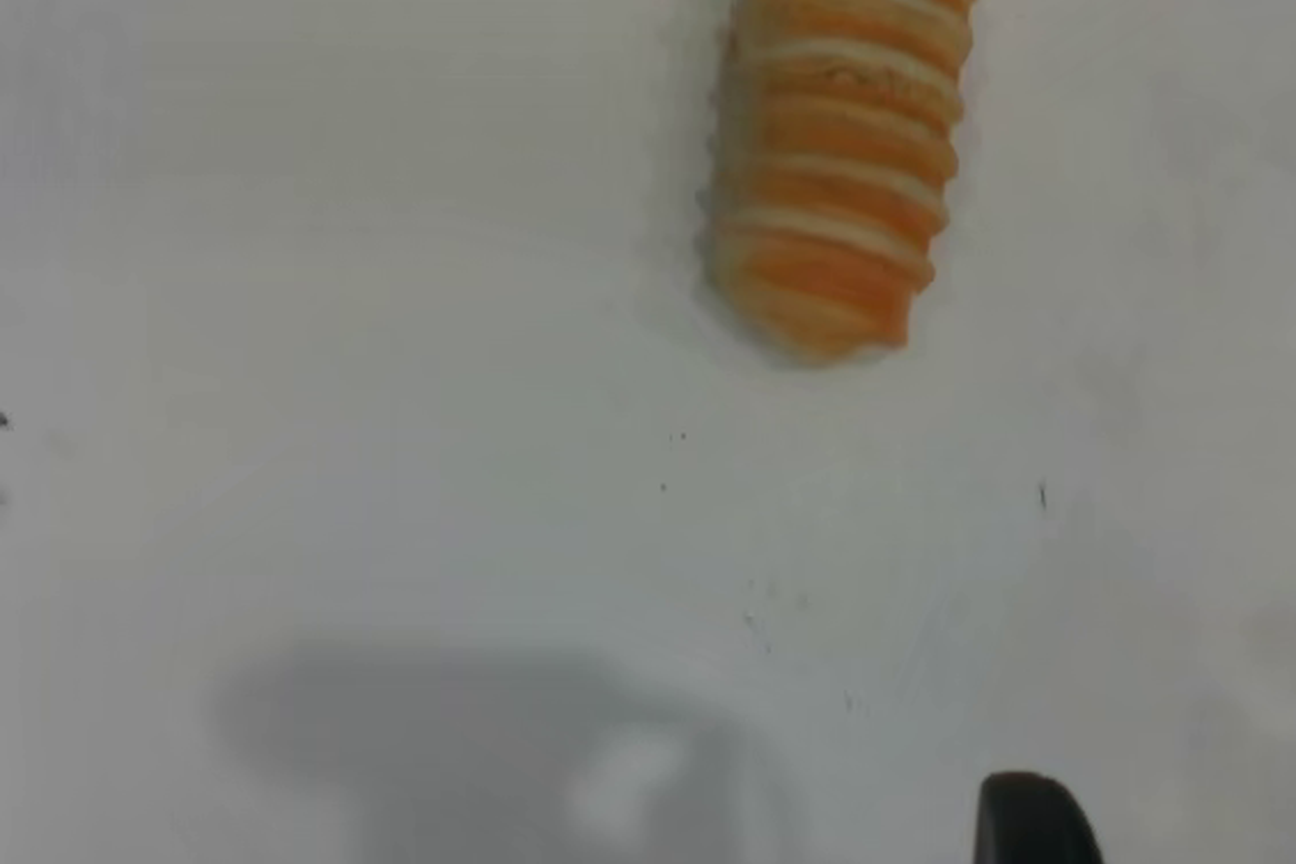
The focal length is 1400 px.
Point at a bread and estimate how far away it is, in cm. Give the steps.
Pixel: (842, 104)
Opposite edges: (719, 159), (948, 180)
Apparent size = sqrt((948 - 719)^2 + (180 - 159)^2) = 230 px
Actual size: about 6.0 cm
Distance = focal length * actual size / apparent size = 1400 * 6.0 / 230 = 36.5 cm
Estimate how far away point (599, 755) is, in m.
0.36
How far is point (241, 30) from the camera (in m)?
0.37
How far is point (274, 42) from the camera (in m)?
0.37
